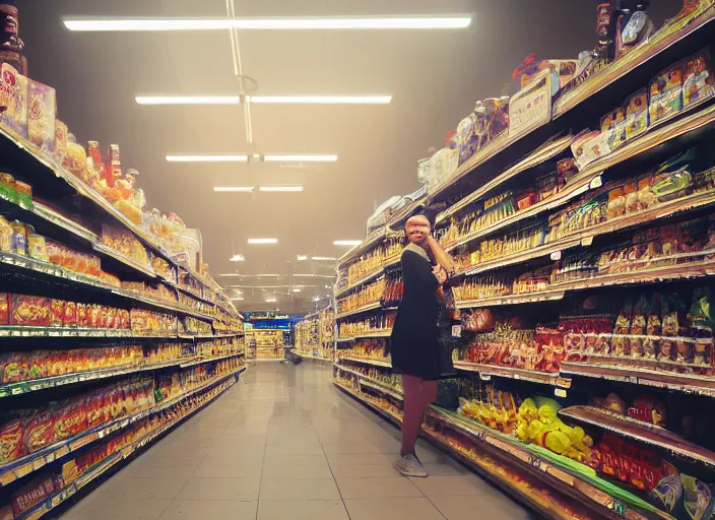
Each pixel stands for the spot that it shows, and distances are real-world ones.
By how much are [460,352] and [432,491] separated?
1.12m

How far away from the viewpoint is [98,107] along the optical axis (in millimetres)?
6215

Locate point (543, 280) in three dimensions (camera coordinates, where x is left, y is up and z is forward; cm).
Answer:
(-113, -13, 281)

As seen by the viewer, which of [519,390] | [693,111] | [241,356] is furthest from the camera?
[241,356]

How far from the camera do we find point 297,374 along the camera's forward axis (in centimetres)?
1468

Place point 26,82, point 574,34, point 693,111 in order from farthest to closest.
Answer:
point 574,34, point 26,82, point 693,111

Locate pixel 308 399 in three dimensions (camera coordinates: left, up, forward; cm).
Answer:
(85, -241, 799)

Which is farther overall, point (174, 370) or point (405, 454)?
point (174, 370)

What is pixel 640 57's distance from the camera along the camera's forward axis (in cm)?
194

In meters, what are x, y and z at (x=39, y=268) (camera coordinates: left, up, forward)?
(1.55, -0.04, 2.26)

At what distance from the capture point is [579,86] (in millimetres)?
2348

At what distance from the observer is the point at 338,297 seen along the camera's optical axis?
978 cm

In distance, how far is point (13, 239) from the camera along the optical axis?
7.27 ft

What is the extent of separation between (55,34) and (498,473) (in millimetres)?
5643

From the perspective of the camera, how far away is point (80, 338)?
3.63 m

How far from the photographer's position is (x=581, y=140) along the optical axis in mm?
2414

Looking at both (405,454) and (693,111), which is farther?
(405,454)

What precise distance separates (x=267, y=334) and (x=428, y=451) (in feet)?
74.1

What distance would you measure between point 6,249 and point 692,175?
117 inches

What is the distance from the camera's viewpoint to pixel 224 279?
26234 mm

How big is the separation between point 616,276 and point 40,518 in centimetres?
311

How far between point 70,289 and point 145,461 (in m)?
1.53

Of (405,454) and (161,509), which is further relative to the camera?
(405,454)
